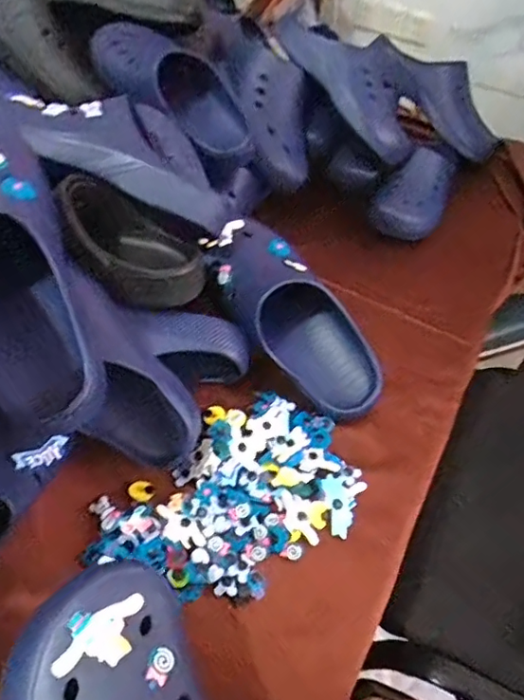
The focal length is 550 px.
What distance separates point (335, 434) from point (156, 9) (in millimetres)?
634

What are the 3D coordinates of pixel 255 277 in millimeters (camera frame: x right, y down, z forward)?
(-8, -85, 647)

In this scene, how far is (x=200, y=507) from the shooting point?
553mm

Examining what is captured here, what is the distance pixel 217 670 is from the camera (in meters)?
0.507

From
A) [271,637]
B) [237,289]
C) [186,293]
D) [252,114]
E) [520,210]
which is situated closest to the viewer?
[271,637]

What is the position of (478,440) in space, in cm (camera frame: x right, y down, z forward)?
(36.3, 15.2, 91.0)

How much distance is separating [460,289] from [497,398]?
21.4cm

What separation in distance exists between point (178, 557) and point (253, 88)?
2.221 ft

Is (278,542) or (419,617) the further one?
(419,617)

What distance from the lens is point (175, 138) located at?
71.9 cm

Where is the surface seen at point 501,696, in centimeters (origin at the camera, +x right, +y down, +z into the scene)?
(29.7, 42.9, 66.4)

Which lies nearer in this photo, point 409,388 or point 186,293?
point 186,293

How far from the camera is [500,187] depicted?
1014mm

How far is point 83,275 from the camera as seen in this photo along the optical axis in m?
0.532

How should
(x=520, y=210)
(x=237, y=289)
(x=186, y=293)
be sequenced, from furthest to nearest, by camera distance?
1. (x=520, y=210)
2. (x=237, y=289)
3. (x=186, y=293)

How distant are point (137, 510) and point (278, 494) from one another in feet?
0.472

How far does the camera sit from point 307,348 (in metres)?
0.643

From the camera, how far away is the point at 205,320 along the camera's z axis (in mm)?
614

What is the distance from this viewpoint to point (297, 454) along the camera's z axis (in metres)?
0.596

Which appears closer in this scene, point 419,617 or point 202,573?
point 202,573

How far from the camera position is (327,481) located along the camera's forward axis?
0.583 metres

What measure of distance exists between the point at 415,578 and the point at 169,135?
0.681 meters

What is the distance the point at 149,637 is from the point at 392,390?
43.3 centimetres
